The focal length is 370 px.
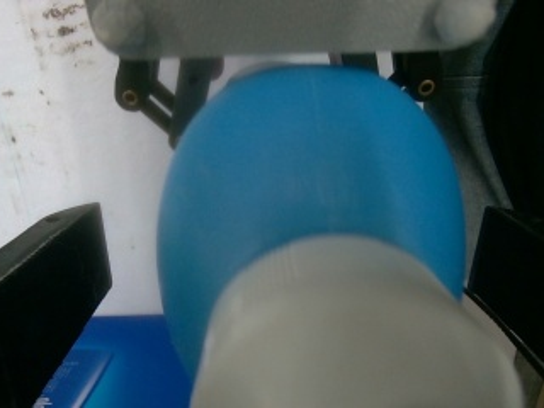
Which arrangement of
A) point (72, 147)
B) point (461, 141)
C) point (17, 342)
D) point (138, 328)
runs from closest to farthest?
point (17, 342) < point (72, 147) < point (138, 328) < point (461, 141)

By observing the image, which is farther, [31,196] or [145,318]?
[145,318]

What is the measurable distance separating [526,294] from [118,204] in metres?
0.26

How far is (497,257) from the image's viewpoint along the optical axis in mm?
87

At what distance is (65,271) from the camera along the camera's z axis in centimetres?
7.7

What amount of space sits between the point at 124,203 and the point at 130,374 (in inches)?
4.75

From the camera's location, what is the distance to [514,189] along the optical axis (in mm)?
364

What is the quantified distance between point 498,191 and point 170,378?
13.62 inches

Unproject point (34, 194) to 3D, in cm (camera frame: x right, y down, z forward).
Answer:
(-17.9, -0.7, 26.8)

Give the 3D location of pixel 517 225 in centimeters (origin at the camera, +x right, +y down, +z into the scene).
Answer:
(5.2, 0.5, 8.1)

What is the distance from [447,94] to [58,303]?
1.280 ft

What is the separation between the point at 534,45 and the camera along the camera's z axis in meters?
0.31

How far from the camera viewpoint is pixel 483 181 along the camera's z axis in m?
0.38

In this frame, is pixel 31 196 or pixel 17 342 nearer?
pixel 17 342

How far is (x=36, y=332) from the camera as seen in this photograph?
6.7 centimetres

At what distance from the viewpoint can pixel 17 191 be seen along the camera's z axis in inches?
10.49

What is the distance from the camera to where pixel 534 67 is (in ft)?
1.03
